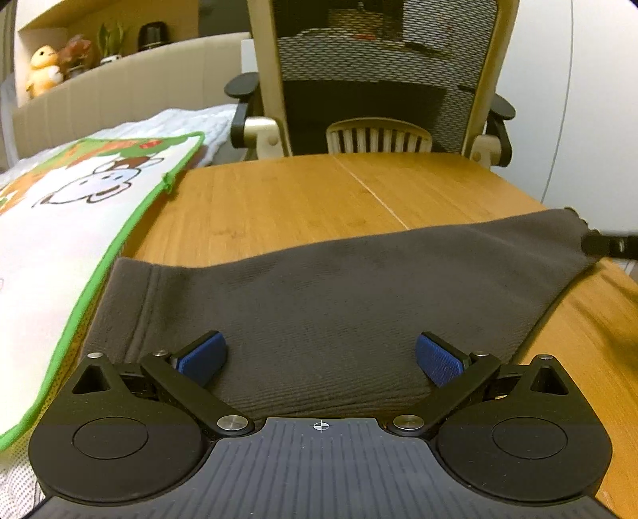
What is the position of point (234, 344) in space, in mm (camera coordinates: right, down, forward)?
(-44, 42, 145)

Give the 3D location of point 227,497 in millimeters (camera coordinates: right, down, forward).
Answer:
(-16, 41, 39)

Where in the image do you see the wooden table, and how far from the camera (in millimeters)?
[299, 200], 315 millimeters

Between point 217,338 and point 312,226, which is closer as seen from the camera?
point 217,338

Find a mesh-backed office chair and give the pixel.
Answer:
(379, 80)

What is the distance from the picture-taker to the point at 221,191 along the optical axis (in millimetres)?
333

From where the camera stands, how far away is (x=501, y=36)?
0.332m

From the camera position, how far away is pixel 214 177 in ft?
1.218

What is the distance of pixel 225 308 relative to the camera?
0.163 m

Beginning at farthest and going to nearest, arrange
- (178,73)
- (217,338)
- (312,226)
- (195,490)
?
(178,73) → (312,226) → (217,338) → (195,490)

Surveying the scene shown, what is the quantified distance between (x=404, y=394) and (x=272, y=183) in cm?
29.1

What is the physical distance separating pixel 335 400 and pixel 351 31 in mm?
516

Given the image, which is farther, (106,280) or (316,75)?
(316,75)

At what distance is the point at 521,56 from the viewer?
649 mm

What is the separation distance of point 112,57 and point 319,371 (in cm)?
186.9

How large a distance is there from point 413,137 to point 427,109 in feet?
0.207

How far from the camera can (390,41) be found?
388 mm

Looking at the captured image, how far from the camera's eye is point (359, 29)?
37.8 cm

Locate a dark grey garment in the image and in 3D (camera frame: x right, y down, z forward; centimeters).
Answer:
[339,304], at (1.1, 2.4, 17.2)

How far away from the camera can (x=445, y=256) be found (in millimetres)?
214
